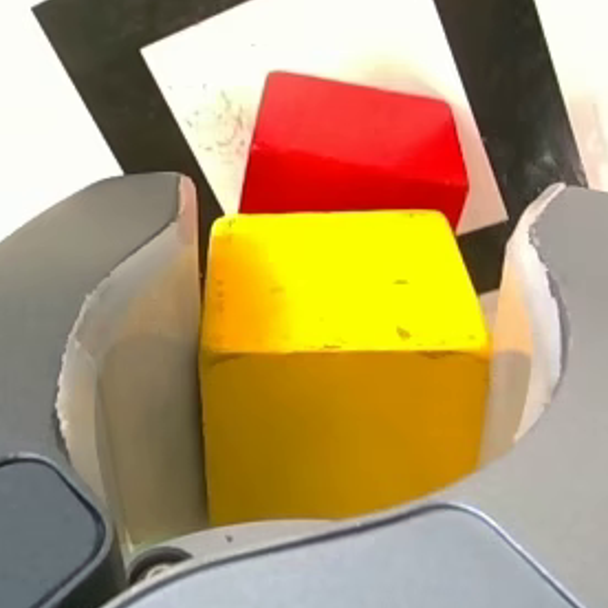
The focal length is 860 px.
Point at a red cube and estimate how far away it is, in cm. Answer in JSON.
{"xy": [338, 146], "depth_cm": 16.1}
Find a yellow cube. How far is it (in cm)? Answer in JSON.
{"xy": [342, 362], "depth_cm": 10.9}
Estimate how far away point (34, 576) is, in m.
0.065
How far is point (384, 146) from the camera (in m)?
0.162
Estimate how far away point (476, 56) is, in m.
0.180
